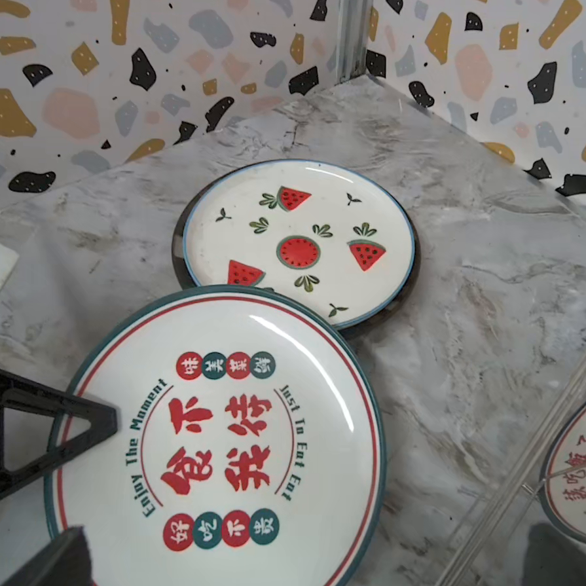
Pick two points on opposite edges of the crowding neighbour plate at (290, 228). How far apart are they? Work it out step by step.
True size ≈ 21.7 cm
Edges: (189, 205), (417, 269)
Size in pixels = √((417 - 189)² + (269 - 205)²) = 237 px
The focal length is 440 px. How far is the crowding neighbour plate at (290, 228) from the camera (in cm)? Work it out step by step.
Distance from the camera = focal length × true size / size in pixels = 440 × 21.7 / 237 = 40.3 cm
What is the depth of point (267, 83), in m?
0.643
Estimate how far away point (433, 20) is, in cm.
57.3
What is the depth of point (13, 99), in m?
0.461
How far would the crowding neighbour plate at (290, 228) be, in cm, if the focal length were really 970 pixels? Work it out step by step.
Distance from the camera = focal length × true size / size in pixels = 970 × 21.7 / 237 = 88.8 cm
